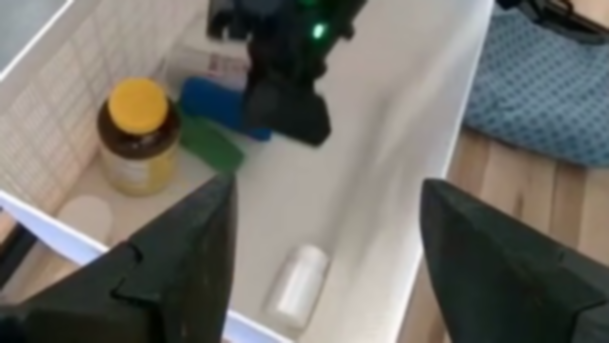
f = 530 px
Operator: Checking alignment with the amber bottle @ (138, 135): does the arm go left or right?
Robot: Left.
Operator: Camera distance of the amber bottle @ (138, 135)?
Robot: 17.5 in.
